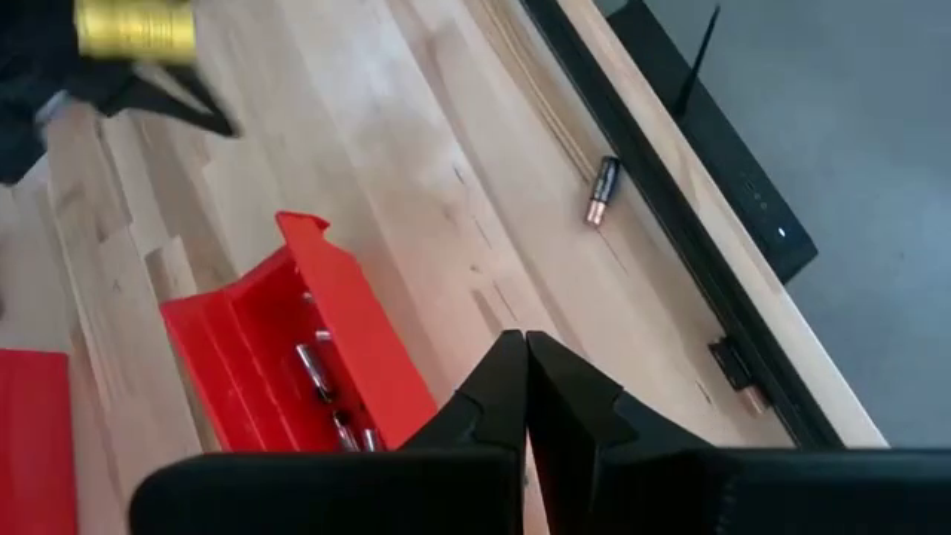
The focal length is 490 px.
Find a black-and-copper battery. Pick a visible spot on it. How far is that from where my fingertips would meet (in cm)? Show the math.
Where the fingertips would meet: pixel (532, 350), depth ≈ 10.9 cm
Black-and-copper battery: pixel (609, 176), depth ≈ 33.4 cm
Ahead = object depth - fingertip depth = 33.4 - 10.9 = 22.5 cm
Right of the fingertips ≈ 7.5 cm
Down from the fingertips ≈ -8.2 cm
Total distance = √(ahead² + right² + down²) = √(22.5² + 7.5² + (-8.2)²) = 25.1 cm
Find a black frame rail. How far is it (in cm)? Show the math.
Pixel: (800, 413)
Opposite edges: (666, 233), (696, 214)
Size in the image = √((696 - 666)² + (233 - 214)²) = 36 px
Actual size ≈ 2.2 cm
Distance = focal length × actual size / size in the image = 490 × 2.2 / 36 = 29.9 cm
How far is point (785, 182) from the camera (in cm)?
110.0
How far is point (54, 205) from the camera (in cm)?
48.5
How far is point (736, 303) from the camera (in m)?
0.298
